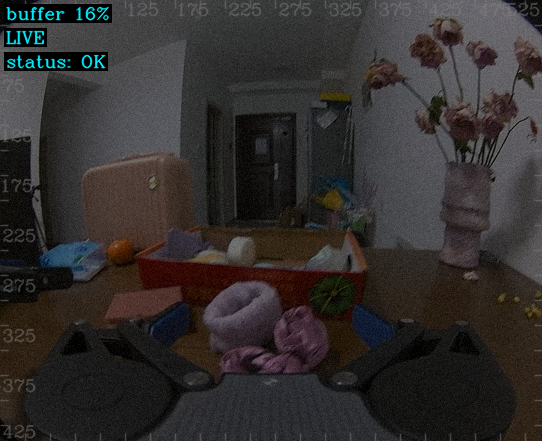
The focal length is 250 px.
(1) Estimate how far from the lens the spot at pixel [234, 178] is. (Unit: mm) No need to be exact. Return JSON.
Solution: {"estimate_mm": 4728}
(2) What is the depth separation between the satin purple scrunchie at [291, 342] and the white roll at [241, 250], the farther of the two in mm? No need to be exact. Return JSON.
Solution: {"estimate_mm": 253}
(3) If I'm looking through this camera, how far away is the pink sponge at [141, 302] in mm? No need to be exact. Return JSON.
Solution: {"estimate_mm": 285}
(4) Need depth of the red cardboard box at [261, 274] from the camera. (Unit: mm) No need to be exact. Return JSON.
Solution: {"estimate_mm": 305}
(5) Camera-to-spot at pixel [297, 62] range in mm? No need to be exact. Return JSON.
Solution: {"estimate_mm": 3041}
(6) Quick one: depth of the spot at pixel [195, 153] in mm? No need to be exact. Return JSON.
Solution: {"estimate_mm": 3013}
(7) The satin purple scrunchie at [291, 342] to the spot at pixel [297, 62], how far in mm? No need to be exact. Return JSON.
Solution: {"estimate_mm": 3999}
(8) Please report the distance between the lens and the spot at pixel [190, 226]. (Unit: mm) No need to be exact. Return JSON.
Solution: {"estimate_mm": 634}
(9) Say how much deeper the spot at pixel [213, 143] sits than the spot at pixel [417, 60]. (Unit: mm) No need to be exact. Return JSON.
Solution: {"estimate_mm": 2888}
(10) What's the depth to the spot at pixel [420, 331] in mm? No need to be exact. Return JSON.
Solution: {"estimate_mm": 77}
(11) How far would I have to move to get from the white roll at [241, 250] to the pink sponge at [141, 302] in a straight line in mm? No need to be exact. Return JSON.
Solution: {"estimate_mm": 214}
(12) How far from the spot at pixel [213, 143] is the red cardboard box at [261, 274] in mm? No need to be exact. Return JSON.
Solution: {"estimate_mm": 3940}
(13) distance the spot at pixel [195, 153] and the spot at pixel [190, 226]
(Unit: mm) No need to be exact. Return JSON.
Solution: {"estimate_mm": 2745}
